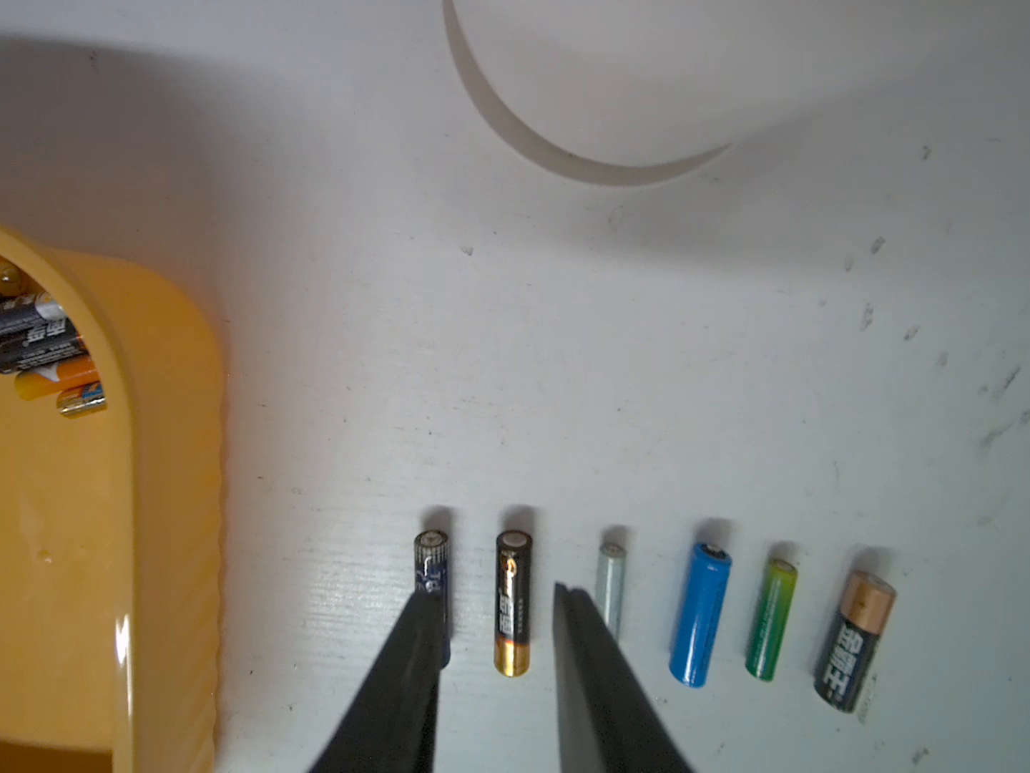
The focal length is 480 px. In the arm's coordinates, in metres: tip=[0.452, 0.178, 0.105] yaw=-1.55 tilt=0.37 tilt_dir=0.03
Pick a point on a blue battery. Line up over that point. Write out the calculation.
Blue battery: pixel (708, 574)
Where the gripper would land: (494, 457)
Gap right in the picture ≈ 0.080 m
Gap up in the picture ≈ -0.038 m
Picture right, in the arm's axes = (cos(yaw), sin(yaw)) = (cos(-1.55), sin(-1.55)) = (0.021, -1.000)
Picture up, in the arm's axes = (-sin(yaw), cos(yaw)) = (1.000, 0.021)
Move = gap right × picture right + gap up × picture up = 0.080 × (0.021, -1.000) + (-0.038) × (1.000, 0.021) = (-0.036, -0.081) m
Goal = tip + move = (0.452, 0.178) + (-0.036, -0.081) = (0.416, 0.097) m
Length of the move = √((-0.036)² + (-0.081)²) = 0.089 m
Already lined up (within 0.02 m)? 0.089 ≥ 0.02, so no
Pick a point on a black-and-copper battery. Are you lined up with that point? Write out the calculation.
Black-and-copper battery: pixel (865, 604)
Where the gripper would land: (494, 457)
Gap right in the picture ≈ 0.141 m
Gap up in the picture ≈ -0.050 m
Picture right, in the arm's axes = (cos(yaw), sin(yaw)) = (cos(-1.55), sin(-1.55)) = (0.021, -1.000)
Picture up, in the arm's axes = (-sin(yaw), cos(yaw)) = (1.000, 0.021)
Move = gap right × picture right + gap up × picture up = 0.141 × (0.021, -1.000) + (-0.050) × (1.000, 0.021) = (-0.047, -0.142) m
Goal = tip + move = (0.452, 0.178) + (-0.047, -0.142) = (0.405, 0.036) m
Length of the move = √((-0.047)² + (-0.142)²) = 0.150 m
Lined up (within 0.02 m)? 0.150 ≥ 0.02, so no
